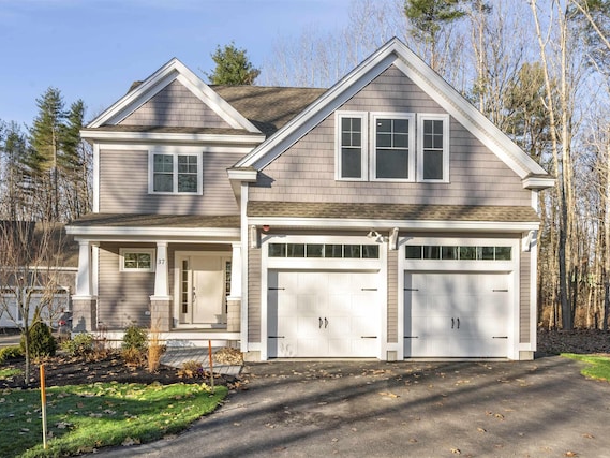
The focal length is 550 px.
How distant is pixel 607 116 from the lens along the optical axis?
2794cm

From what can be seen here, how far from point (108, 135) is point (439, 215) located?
10002mm

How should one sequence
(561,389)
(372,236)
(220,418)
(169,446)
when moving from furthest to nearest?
(372,236) → (561,389) → (220,418) → (169,446)

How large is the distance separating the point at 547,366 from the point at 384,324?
148 inches

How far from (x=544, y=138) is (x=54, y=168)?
108ft

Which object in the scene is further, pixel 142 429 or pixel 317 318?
pixel 317 318

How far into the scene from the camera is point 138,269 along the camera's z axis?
54.8ft

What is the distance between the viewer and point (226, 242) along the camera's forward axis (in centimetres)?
1549

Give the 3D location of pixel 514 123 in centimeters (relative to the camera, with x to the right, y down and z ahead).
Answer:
(1164, -585, 3040)

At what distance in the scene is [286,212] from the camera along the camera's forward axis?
12.4 meters

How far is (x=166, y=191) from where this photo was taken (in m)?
16.7

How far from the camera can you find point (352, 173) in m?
13.1

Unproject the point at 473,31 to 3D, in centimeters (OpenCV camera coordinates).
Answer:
(881, -1033, 2859)

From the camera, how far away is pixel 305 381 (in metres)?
10.5

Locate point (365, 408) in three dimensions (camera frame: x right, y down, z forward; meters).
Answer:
(0.95, 2.83, 8.62)

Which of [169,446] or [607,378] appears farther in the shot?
[607,378]

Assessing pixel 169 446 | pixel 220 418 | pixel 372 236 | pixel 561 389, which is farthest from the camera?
pixel 372 236

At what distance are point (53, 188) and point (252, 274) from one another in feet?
105

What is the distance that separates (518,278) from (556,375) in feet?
8.15

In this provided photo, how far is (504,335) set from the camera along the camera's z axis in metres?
13.0

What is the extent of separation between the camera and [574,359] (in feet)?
43.4

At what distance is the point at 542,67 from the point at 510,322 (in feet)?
59.9

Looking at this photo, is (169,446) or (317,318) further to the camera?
(317,318)
